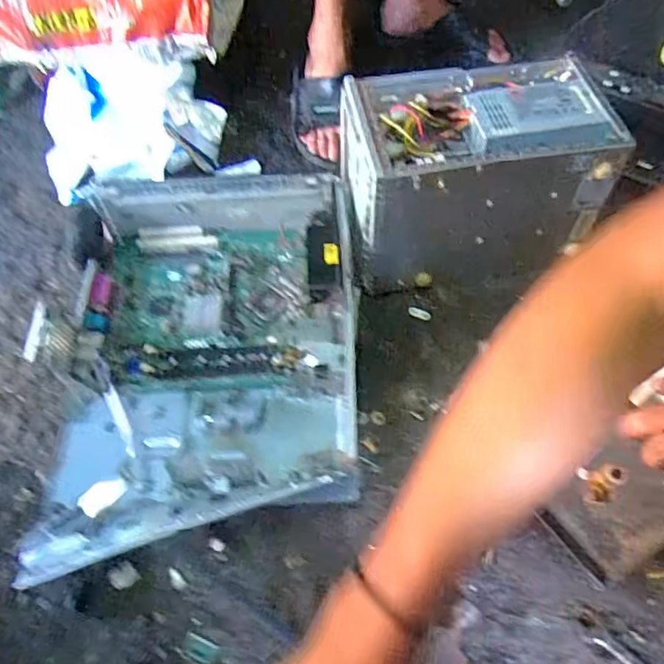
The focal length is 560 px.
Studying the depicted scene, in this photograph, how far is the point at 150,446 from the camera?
62.3 centimetres

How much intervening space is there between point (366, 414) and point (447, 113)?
0.357m

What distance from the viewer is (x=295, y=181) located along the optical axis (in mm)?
713

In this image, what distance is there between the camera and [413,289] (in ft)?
2.369

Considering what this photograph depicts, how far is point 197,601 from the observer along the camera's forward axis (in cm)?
54.5

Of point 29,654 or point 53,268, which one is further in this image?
point 53,268

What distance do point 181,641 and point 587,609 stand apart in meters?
0.378

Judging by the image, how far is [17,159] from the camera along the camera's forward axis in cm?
90.3

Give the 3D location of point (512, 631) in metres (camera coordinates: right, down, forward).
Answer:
(0.165, 0.274, 0.516)

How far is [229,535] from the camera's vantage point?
22.75 inches

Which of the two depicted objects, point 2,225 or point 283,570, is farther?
point 2,225

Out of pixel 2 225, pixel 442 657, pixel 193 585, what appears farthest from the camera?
pixel 2 225

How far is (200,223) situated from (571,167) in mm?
467

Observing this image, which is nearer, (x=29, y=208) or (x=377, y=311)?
(x=377, y=311)

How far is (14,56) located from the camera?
851mm

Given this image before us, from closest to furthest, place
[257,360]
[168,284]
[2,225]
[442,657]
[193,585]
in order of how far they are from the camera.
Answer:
1. [442,657]
2. [193,585]
3. [257,360]
4. [168,284]
5. [2,225]

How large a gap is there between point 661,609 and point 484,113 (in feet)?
1.716

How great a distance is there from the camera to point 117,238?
757 millimetres

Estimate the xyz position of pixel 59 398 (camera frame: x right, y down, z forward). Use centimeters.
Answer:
(-32.5, 7.9, 67.1)

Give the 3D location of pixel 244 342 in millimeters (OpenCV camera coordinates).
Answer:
(-103, 13, 669)

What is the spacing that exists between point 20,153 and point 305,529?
2.493 feet

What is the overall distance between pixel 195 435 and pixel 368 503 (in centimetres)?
20.1

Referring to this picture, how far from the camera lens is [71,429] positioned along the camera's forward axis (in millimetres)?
644
